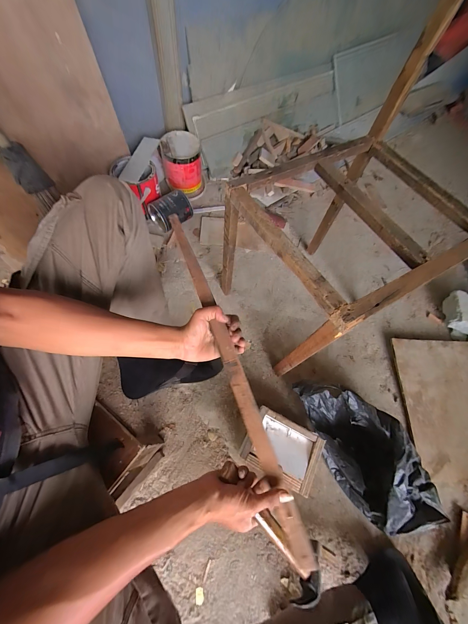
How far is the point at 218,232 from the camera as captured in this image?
0.944m

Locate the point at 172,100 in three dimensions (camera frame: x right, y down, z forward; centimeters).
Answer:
(-26.4, -90.7, 105.5)

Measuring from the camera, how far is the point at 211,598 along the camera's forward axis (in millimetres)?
534

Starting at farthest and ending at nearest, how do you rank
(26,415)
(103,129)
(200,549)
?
(103,129) > (200,549) > (26,415)

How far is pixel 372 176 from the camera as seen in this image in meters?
1.159

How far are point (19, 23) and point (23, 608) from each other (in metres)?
1.065

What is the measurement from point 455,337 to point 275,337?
0.603 m

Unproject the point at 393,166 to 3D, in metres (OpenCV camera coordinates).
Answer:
(0.346, -0.316, 0.533)

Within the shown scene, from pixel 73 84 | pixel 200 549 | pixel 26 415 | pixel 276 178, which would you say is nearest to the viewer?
pixel 26 415

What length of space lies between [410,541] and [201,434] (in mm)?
546

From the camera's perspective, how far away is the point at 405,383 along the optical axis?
2.350 feet

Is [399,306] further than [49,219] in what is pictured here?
Yes

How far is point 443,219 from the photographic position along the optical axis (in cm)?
107.7

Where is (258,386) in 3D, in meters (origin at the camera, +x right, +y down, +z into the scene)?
(0.071, 0.213, 0.698)

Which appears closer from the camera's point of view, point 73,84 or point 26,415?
point 26,415

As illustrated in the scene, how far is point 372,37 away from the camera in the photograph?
4.163 feet

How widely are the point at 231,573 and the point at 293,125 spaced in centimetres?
163.5

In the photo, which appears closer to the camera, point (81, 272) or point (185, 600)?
point (81, 272)

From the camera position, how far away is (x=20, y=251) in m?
0.795

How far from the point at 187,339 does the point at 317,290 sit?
222 mm

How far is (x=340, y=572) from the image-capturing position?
1.778 feet

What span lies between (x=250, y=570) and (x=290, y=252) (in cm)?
70.3

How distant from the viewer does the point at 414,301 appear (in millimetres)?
871
